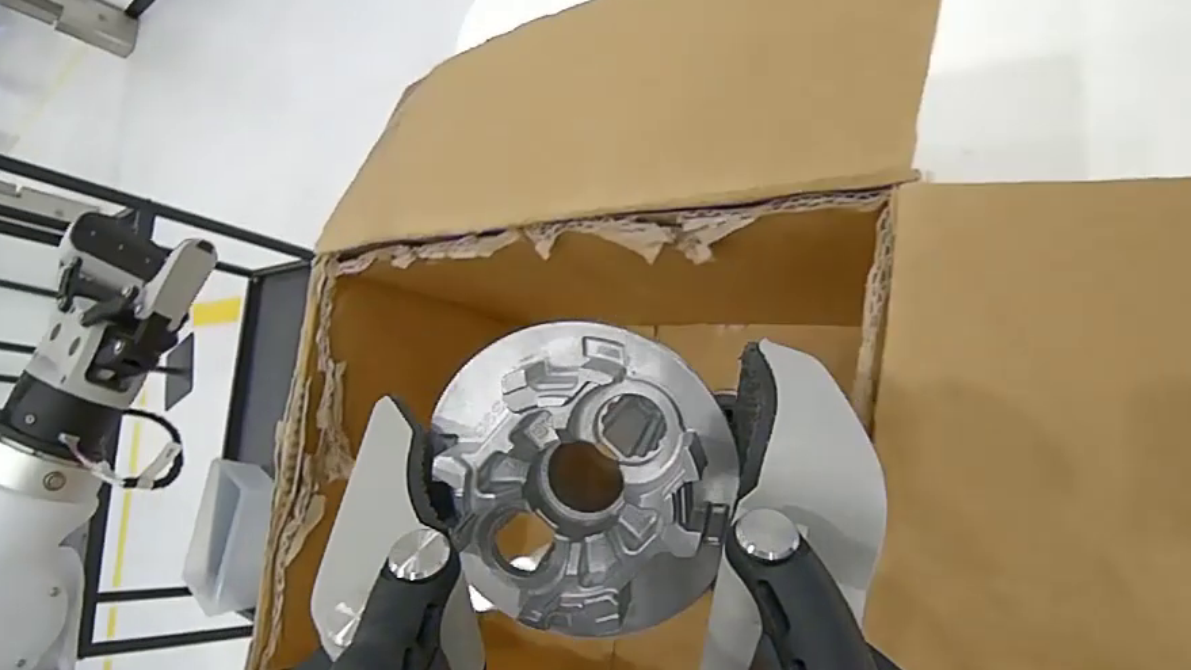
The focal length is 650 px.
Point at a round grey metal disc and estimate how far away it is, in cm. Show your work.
Pixel: (576, 495)
Edge pixels: (585, 323), (585, 635)
Size in the image = 635 − 323 = 312 px
Real size ≈ 5.8 cm
Distance from the camera = focal length × real size ÷ size in the image = 650 × 5.8 ÷ 312 = 12.1 cm
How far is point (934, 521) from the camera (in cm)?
15.4
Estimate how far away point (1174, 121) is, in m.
0.260
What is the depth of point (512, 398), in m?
0.117
